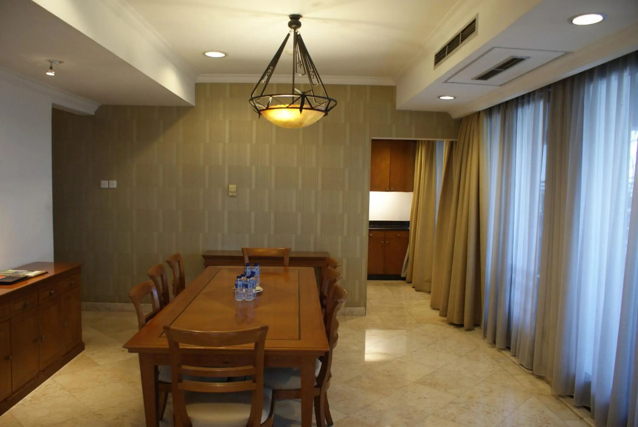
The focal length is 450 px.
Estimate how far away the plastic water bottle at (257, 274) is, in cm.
355.1
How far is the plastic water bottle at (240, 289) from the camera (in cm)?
318.6
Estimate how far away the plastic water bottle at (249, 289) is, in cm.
318.9
